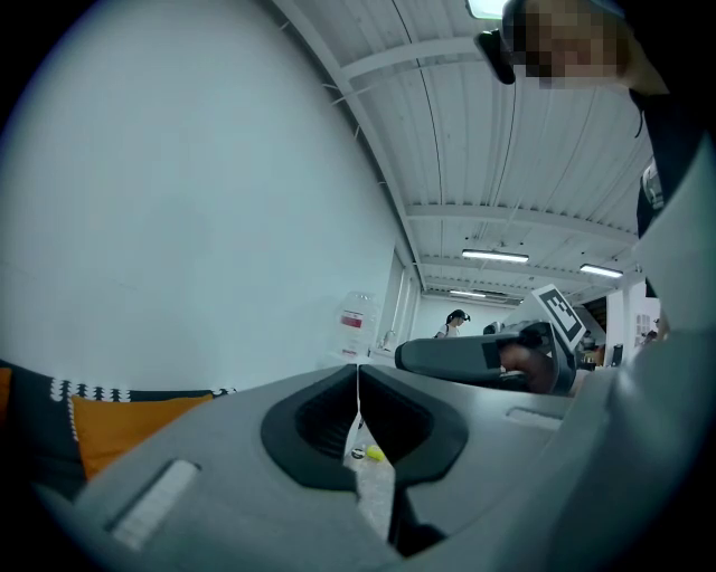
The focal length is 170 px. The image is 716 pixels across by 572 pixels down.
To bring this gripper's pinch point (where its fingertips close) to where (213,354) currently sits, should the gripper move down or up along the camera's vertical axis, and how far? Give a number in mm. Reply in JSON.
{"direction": "down", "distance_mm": 254}

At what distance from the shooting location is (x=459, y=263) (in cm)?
309.8

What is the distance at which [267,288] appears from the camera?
32.35 inches

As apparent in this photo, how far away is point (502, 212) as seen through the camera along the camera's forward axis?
1.634 m

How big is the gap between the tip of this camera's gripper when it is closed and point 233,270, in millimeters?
768

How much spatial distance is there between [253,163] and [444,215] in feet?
7.102

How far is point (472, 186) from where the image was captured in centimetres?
157.2

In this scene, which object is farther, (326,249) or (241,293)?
(326,249)

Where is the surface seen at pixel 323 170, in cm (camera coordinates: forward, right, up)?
(104.1, -21.1, 78.8)

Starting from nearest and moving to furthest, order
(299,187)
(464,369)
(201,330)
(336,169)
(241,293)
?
(464,369), (201,330), (241,293), (299,187), (336,169)

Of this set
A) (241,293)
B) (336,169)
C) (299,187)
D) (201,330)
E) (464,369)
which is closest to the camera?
(464,369)

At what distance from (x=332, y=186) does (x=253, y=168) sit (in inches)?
24.93

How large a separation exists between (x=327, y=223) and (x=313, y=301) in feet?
1.808

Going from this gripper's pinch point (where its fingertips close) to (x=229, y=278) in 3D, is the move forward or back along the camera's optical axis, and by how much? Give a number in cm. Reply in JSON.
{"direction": "forward", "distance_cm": 52.9}

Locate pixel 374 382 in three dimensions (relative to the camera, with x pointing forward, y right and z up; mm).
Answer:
(85, 11, -54)

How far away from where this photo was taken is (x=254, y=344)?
2.518 feet

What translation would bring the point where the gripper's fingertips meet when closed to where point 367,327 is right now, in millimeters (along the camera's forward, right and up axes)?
(1068, 85, -260)

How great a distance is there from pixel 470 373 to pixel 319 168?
127.6 centimetres

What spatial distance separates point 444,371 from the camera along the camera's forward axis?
10.7 cm

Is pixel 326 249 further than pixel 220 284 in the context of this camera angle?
Yes

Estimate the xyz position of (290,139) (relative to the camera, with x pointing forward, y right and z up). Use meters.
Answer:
(0.753, -0.361, 0.819)

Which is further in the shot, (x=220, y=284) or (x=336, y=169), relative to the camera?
(x=336, y=169)

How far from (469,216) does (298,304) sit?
87.08 inches

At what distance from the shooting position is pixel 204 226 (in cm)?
50.8

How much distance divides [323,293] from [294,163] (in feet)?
2.820

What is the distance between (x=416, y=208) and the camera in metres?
2.175

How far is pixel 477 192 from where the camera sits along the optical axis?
1635 mm
